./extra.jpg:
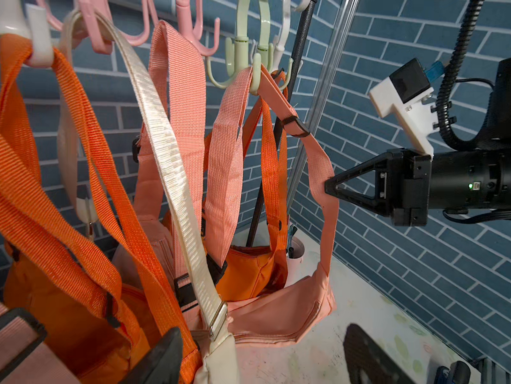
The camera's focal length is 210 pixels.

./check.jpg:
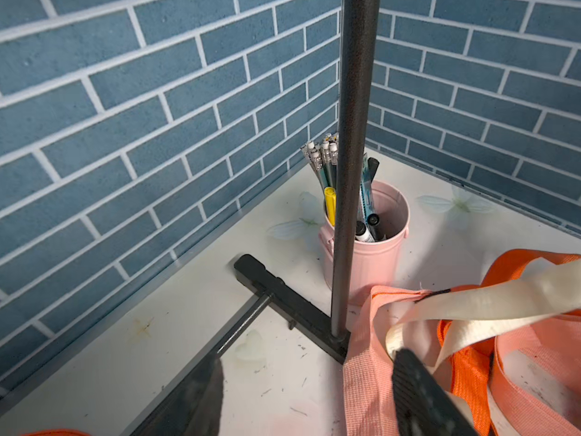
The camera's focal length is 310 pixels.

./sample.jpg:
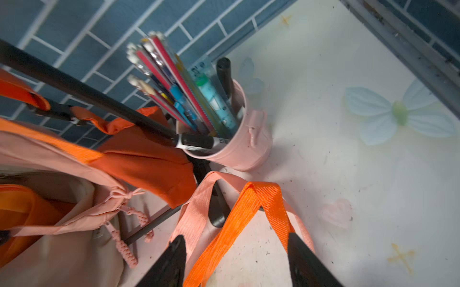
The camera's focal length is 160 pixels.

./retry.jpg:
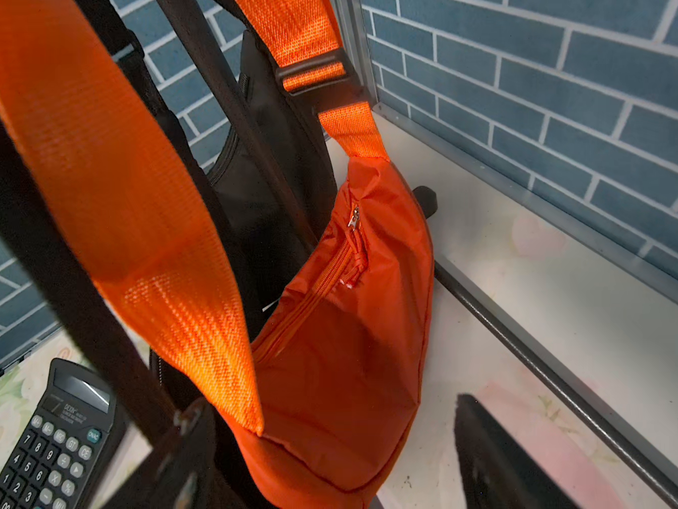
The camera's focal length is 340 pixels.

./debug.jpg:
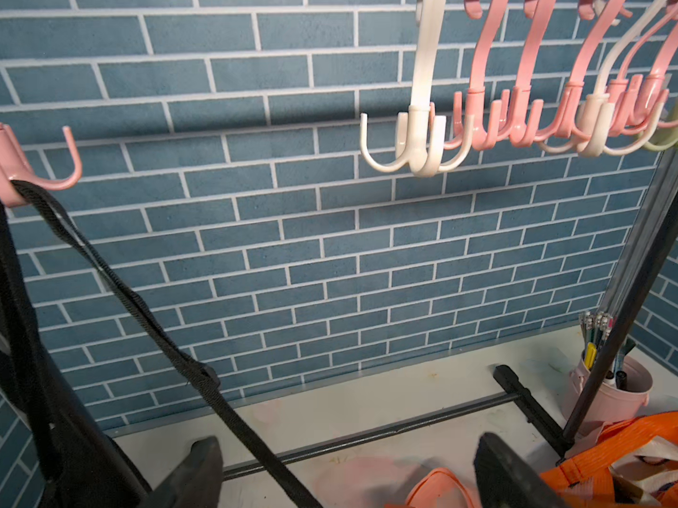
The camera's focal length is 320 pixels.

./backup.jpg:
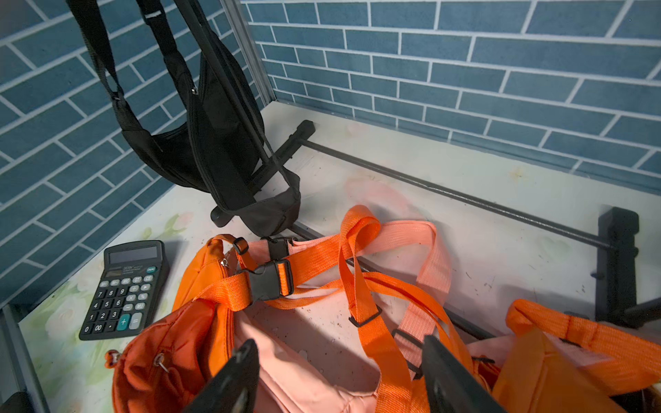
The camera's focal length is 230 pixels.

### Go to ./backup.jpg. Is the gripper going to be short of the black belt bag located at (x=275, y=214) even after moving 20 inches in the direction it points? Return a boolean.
false

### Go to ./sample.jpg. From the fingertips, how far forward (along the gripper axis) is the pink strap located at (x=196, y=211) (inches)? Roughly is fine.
4

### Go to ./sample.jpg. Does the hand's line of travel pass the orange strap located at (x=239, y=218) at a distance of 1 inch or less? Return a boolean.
false

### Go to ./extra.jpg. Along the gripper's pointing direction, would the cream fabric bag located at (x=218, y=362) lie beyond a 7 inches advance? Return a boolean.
false

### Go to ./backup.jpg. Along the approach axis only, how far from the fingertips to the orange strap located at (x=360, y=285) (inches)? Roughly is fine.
6

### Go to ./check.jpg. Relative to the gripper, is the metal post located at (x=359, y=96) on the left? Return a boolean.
false

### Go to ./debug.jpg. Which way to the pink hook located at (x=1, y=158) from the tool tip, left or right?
left

